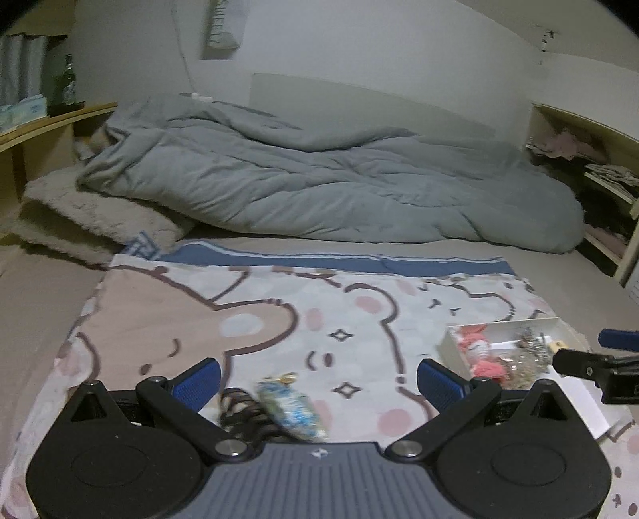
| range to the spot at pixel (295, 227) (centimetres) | 69.0 |
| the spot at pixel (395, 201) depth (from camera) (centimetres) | 76.5 |
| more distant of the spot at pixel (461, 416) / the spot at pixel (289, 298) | spot at pixel (289, 298) |
